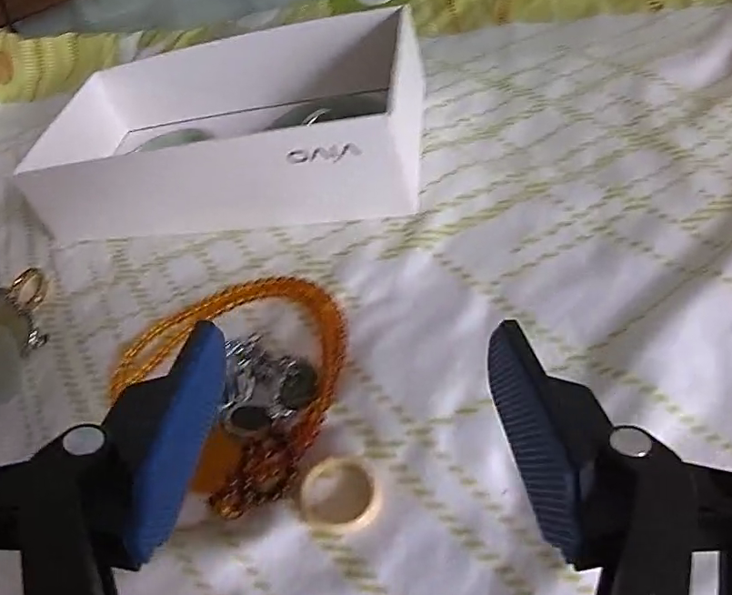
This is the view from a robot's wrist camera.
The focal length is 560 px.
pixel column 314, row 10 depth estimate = 346 mm
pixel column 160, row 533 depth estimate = 75 mm
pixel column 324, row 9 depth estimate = 344 mm
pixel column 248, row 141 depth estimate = 190 mm
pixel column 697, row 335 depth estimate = 143 mm
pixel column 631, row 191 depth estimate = 189 mm
